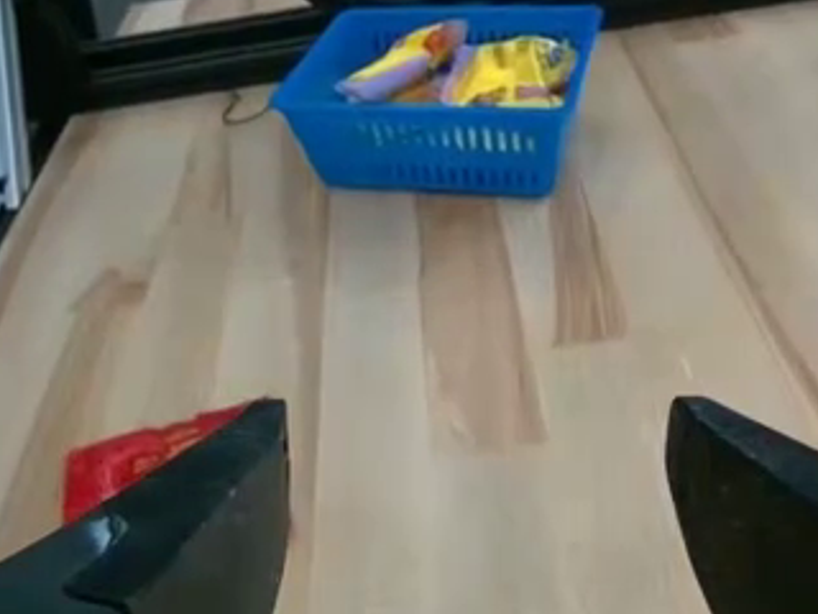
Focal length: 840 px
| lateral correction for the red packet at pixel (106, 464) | left |
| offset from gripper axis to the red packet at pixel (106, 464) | 0.134 m left; 0.117 m down |
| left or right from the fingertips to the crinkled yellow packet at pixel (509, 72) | right |
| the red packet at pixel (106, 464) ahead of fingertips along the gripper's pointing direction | 0.184 m |
